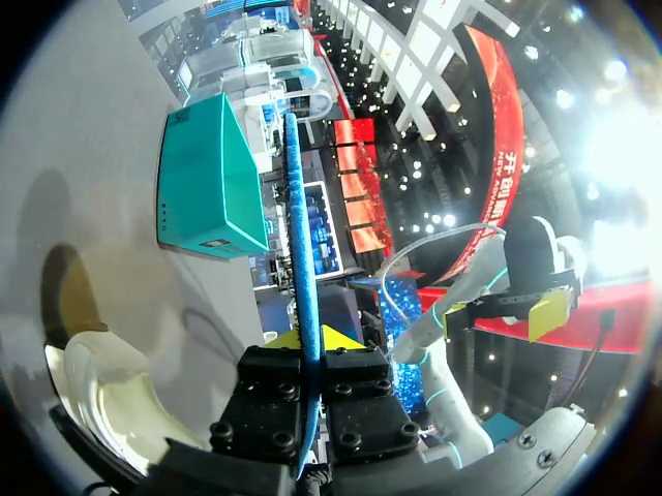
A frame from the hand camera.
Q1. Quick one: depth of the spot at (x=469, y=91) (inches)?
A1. about 122.3 inches

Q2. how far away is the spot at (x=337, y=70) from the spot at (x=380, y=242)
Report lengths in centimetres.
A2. about 686.1 centimetres

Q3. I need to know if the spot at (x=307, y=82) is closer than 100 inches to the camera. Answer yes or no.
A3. no

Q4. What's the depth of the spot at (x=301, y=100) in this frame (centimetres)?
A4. about 534.1 centimetres

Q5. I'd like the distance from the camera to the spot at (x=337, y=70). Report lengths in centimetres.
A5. about 649.6 centimetres

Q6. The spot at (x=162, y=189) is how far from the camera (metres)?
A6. about 0.306 metres

